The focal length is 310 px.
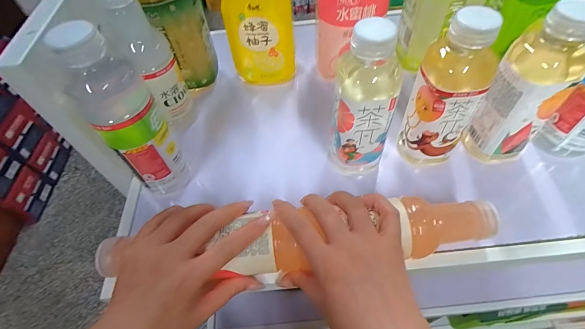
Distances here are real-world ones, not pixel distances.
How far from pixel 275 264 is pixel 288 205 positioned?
0.198 feet

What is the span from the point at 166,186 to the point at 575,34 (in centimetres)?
44.4

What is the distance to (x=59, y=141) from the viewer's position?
166.3cm

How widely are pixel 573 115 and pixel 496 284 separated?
679 millimetres

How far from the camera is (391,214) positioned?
0.280m

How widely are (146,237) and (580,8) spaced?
0.435 m

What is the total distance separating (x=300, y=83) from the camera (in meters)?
0.515

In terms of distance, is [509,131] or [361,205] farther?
[509,131]

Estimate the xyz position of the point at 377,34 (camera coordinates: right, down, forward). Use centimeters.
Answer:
(7.6, -11.6, 27.5)

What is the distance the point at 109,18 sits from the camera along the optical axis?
1.166 feet

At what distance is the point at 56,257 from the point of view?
1494mm

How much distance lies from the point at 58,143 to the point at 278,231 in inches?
73.31

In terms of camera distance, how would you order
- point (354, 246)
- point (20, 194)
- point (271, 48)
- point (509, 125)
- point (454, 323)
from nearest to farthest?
1. point (354, 246)
2. point (509, 125)
3. point (271, 48)
4. point (454, 323)
5. point (20, 194)

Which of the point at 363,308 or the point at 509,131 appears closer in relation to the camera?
the point at 363,308

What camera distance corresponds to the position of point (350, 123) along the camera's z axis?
0.328 metres

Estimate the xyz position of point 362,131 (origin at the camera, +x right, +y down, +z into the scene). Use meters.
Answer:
(0.076, -0.036, 0.337)

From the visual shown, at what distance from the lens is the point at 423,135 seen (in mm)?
358

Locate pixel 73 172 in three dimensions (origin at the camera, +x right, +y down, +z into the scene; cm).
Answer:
(-123.1, 4.3, 173.3)

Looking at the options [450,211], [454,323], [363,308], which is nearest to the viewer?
[363,308]

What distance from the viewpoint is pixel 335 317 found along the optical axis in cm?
23.9

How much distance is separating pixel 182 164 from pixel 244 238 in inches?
6.16

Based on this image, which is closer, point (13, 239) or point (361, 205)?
point (361, 205)

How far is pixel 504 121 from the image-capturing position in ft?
1.121
